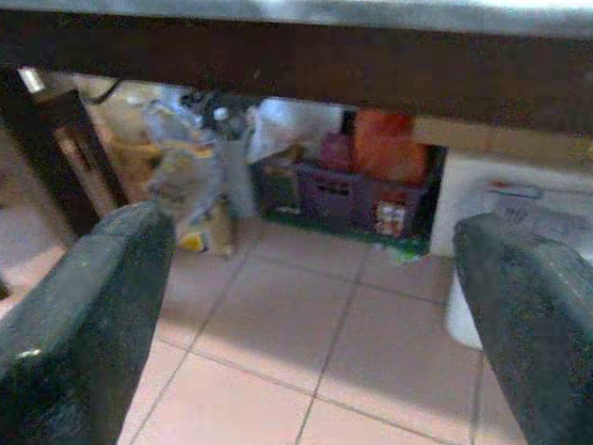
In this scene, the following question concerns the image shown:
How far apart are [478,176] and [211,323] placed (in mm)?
627

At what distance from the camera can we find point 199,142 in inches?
35.04

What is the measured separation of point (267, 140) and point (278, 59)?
673 millimetres

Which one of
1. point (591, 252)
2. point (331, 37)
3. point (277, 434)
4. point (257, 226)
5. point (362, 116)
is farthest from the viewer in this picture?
point (257, 226)

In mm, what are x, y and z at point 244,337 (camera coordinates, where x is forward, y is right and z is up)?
(914, -108, -242)

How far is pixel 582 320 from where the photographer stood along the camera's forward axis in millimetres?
62

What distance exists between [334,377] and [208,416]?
0.246m

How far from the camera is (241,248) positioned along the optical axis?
109.6cm

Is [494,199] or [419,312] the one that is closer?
[494,199]

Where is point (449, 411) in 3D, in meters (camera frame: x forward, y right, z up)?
(0.767, 0.270, -0.333)

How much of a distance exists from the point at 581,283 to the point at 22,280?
1.271 metres

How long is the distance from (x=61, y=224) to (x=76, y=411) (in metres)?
0.722

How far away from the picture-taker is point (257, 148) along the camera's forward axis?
100.8cm

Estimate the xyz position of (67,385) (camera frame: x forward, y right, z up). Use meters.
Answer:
(0.059, -0.031, -0.022)

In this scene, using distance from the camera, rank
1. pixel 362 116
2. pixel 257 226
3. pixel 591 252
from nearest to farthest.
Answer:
1. pixel 591 252
2. pixel 362 116
3. pixel 257 226

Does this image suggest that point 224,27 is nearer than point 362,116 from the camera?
Yes

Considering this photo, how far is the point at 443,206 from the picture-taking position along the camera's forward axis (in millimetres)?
904

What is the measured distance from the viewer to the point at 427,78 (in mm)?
297

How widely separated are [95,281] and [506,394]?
7.6 centimetres

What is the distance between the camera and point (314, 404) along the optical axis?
0.804 metres

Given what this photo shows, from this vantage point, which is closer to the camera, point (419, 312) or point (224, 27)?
point (224, 27)

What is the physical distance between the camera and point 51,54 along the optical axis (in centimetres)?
43.7

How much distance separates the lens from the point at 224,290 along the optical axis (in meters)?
1.004
